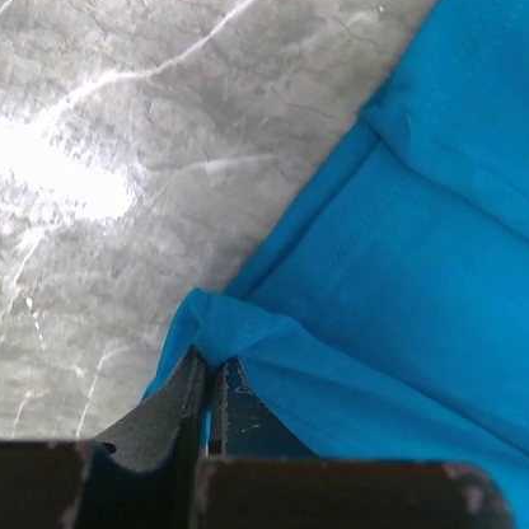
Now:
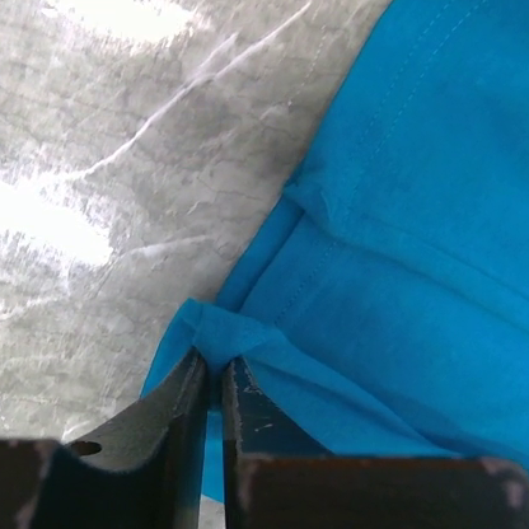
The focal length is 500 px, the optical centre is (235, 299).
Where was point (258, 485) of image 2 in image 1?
on the gripper
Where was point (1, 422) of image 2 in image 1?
[38, 342]
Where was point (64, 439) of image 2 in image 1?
[101, 364]
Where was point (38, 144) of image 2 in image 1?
[104, 34]
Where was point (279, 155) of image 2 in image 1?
[362, 69]
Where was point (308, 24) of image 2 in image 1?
out of view
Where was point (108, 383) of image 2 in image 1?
[153, 308]
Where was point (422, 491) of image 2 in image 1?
on the gripper
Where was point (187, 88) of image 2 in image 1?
out of view
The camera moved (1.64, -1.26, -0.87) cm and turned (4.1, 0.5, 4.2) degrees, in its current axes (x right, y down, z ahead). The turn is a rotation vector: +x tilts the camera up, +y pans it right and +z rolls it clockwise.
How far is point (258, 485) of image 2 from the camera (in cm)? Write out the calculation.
Match in image 1: it moves with the camera, so can't triangulate
Estimated depth ≈ 3.2 cm
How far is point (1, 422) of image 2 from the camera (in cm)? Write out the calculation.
Match in image 1: (38, 342)
Lens distortion: small
Corrected for the turn = (38, 342) rotated by (-4.1, -0.5, -4.2) degrees = (36, 393)
Disparity in x = 36 - 1 = 35 px
Pixels from centre = 36 - 235 = -199 px
Depth = (focal length · move right - pixels from centre · move ahead) / disparity = (500 · 1.64 - (-199) · (-0.87)) / 35 = (820 - 173.13) / 35 = 646.87 / 35 = 18.5 cm
